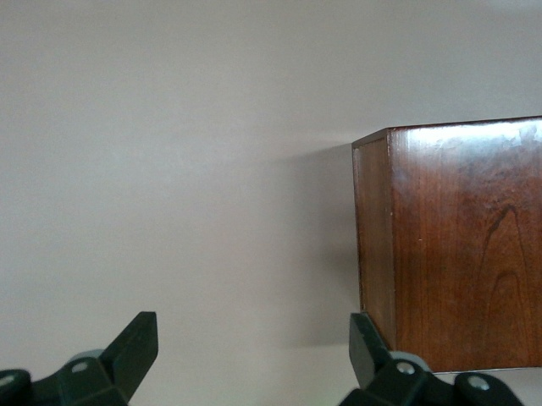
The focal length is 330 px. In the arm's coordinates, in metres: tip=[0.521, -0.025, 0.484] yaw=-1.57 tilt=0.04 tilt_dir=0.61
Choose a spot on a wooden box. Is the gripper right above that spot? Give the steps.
Wooden box: pixel (449, 194)
Going straight down, the gripper lands at: (274, 224)
Offset right in the image ≈ 0.237 m
Offset up in the image ≈ 0.058 m
Image right, in the arm's axes = (cos(yaw), sin(yaw)) = (cos(-1.57), sin(-1.57)) = (0.001, -1.000)
Image up, in the arm's axes = (-sin(yaw), cos(yaw)) = (1.000, 0.001)
Move = offset right * image right + offset up * image up = 0.237 * (0.001, -1.000) + 0.058 * (1.000, 0.001) = (0.058, -0.237) m
Goal = tip + move = (0.521, -0.025) + (0.058, -0.237) = (0.579, -0.262) m
Distance to move = sqrt(0.058^2 + (-0.237)^2) = 0.244 m
Lined up (within 0.02 m)? 0.244 >= 0.02, so no
